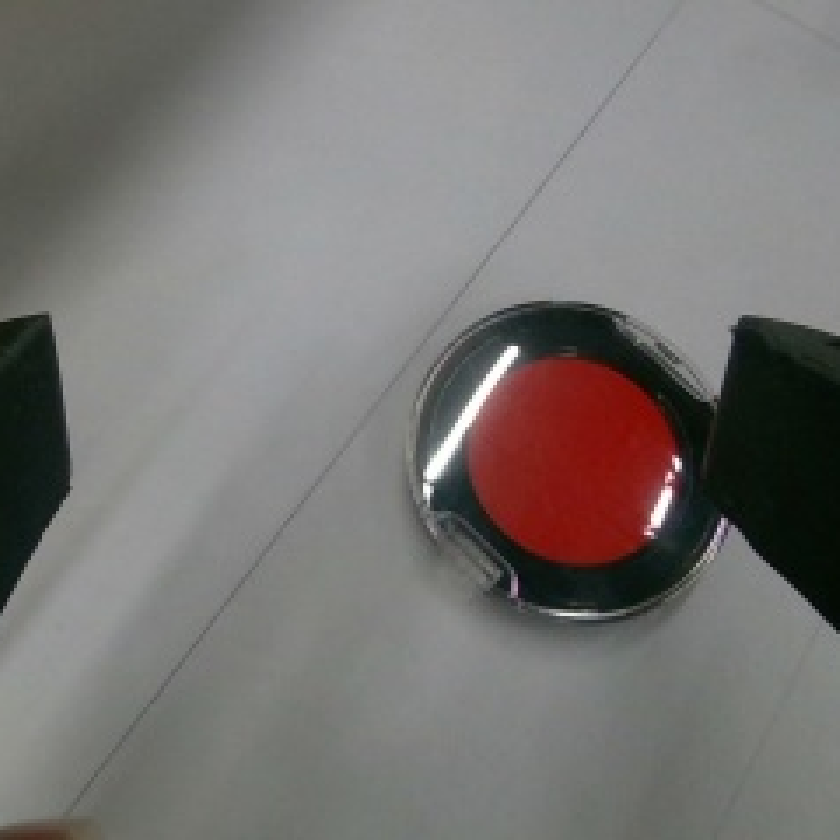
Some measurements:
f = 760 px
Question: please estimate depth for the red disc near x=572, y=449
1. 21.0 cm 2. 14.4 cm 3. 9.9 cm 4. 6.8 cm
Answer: 2.

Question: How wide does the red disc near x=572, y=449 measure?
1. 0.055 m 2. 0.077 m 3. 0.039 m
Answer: 3.

